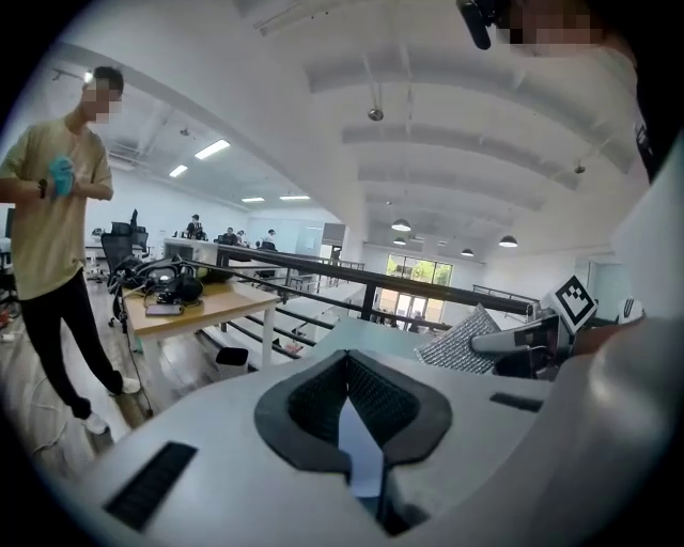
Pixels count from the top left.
The distance from the camera to the surface at (296,140) is 2.0 m.
The distance from the camera to the surface at (360,159) is 4.0 m.
The distance from the camera to the surface at (282,302) is 2.9 m.
The distance from the camera to the surface at (368,241) is 6.9 m.
The distance from the camera to the surface at (299,285) is 3.9 m.
